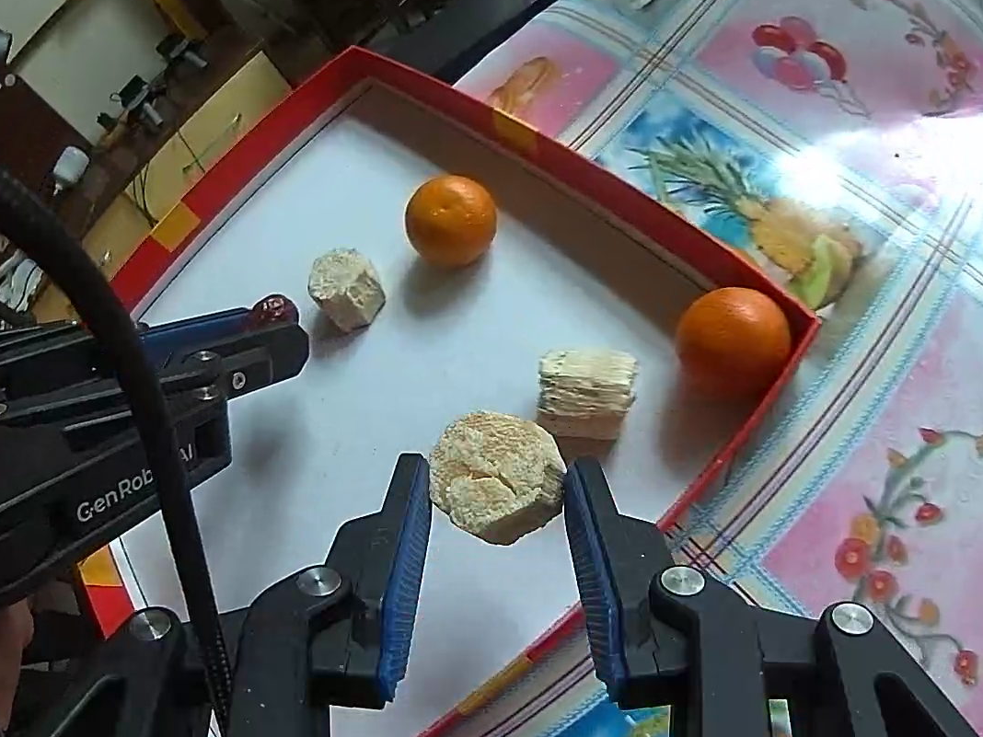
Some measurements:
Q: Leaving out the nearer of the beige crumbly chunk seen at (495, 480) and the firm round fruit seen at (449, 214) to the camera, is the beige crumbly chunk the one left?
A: No
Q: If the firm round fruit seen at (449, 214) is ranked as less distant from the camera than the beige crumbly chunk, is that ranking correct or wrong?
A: Wrong
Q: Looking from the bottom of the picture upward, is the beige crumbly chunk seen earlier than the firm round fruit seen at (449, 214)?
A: Yes
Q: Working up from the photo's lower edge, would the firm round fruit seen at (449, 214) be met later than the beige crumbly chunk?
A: Yes
